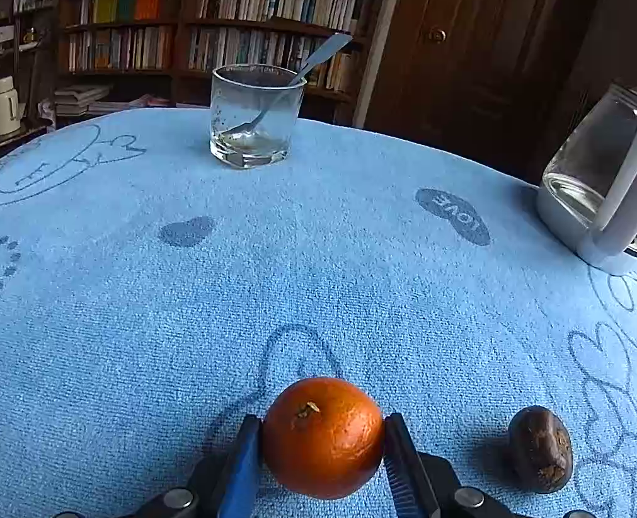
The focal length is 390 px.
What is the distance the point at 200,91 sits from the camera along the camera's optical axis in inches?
64.13

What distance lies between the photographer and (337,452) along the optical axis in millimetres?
98

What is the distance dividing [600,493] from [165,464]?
8.13 inches

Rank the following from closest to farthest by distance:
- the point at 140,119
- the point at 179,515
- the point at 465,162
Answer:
the point at 179,515 → the point at 140,119 → the point at 465,162

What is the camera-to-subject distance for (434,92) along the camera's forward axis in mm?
1606

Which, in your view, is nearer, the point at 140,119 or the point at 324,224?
the point at 324,224

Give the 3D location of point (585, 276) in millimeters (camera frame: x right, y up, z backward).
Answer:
(240, -6, -291)

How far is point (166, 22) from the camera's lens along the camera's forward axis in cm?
143.9

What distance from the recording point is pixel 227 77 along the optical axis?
30.0cm

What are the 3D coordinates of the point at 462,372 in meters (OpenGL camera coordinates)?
(0.073, -0.055, -0.179)

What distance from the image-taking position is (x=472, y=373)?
7.04 inches

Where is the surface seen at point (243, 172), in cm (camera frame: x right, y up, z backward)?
(-5.8, 6.9, -29.7)

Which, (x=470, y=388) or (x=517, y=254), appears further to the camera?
(x=517, y=254)

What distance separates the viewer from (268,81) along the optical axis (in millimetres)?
313

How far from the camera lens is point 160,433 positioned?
12.5 centimetres

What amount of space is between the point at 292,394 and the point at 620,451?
0.645ft

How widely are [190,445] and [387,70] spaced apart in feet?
5.85

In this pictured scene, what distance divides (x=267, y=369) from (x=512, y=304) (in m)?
0.17

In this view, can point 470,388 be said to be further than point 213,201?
No

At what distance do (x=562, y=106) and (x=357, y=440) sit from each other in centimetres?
172.5

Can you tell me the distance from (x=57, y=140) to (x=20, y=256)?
184 mm

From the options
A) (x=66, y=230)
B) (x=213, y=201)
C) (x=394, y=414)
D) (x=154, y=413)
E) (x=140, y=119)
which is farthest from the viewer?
(x=140, y=119)

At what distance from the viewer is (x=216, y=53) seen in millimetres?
1534
